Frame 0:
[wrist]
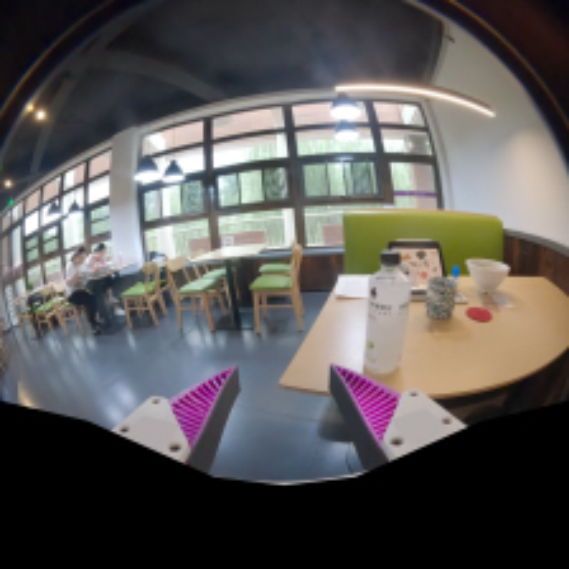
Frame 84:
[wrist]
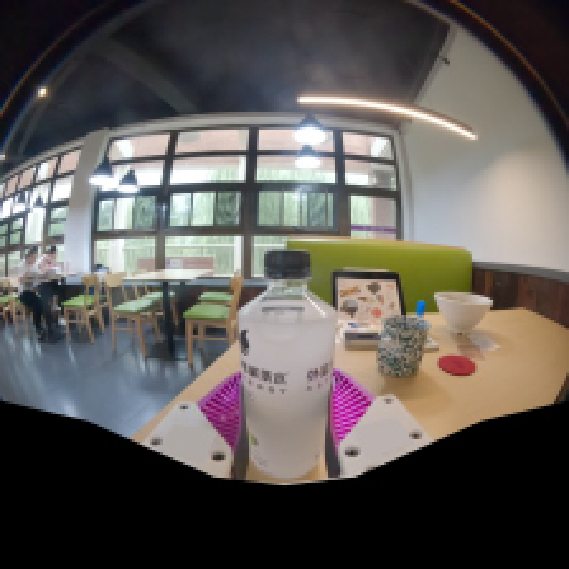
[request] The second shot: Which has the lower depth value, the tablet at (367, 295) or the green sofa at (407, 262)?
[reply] The tablet is nearer the lens.
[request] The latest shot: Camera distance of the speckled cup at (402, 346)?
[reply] Looks like 0.3 m.
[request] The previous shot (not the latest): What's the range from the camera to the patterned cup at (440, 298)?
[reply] That's 0.4 m.
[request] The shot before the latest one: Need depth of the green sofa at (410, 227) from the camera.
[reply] 1.2 m from the camera.
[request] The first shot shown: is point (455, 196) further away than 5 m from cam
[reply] No.
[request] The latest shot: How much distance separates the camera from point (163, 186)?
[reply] It's about 2.7 m away.
